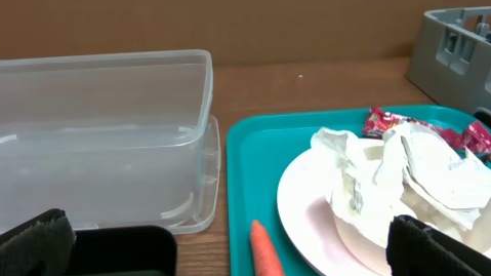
In a pixel editor, which arrow, left or right, would you hold to drag a marker placed on the small orange carrot seen at column 269, row 272 over to the shiny red snack wrapper seen at column 474, row 139?
=> right
If the small orange carrot seen at column 269, row 272 and the shiny red snack wrapper seen at column 474, row 139 were packed into a tray keeping their left-to-right order from the photo, which end would the small orange carrot seen at column 269, row 272 go in, left or right?
=> left
A scan reads the image's pixels row by row starting from the top. Which does it reach first, the small orange carrot seen at column 269, row 272 or the shiny red snack wrapper seen at column 474, row 139?
=> the shiny red snack wrapper
